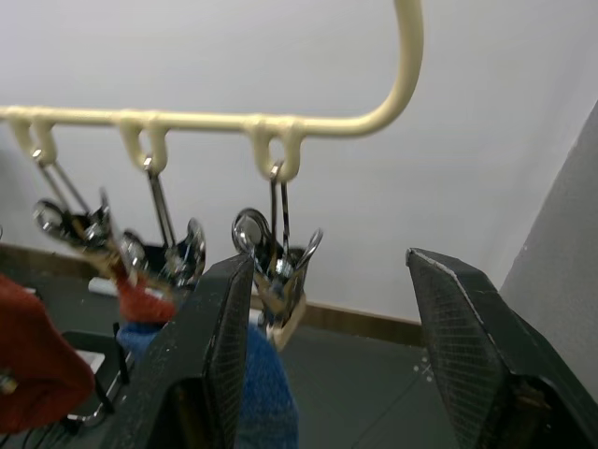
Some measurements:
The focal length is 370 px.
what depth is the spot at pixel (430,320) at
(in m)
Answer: 0.090 m
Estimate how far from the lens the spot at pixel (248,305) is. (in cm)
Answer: 9.1 cm
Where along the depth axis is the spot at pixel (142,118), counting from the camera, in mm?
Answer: 196 mm
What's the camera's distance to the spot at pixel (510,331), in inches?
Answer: 2.6 in
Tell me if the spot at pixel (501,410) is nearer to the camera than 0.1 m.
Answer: Yes
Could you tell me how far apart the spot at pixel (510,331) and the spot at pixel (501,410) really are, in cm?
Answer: 1.3 cm
